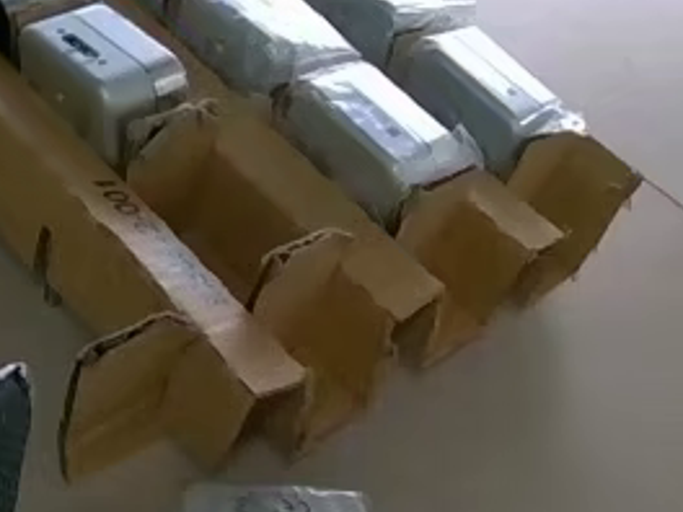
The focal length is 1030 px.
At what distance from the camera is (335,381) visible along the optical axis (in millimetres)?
229

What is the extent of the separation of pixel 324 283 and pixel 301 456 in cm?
3.9

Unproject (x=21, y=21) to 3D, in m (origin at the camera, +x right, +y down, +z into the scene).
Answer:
(-0.075, -0.055, 0.241)

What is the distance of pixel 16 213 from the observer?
23.7 centimetres

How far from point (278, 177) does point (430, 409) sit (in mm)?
68

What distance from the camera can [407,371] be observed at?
0.846 feet

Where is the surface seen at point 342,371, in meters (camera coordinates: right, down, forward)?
(0.000, 0.026, 0.228)

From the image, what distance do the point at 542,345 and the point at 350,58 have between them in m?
0.093

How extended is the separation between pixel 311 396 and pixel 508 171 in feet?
0.276

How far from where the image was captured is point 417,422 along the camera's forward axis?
249mm

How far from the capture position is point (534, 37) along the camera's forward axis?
0.391 metres

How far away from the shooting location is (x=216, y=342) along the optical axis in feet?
0.666

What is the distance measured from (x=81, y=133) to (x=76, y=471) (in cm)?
7.8

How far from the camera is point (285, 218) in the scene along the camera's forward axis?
0.237m

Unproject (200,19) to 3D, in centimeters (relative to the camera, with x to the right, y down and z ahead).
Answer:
(-3.6, -6.1, 26.6)

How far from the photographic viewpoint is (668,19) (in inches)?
16.81

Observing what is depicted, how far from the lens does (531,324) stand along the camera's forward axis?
0.284 m
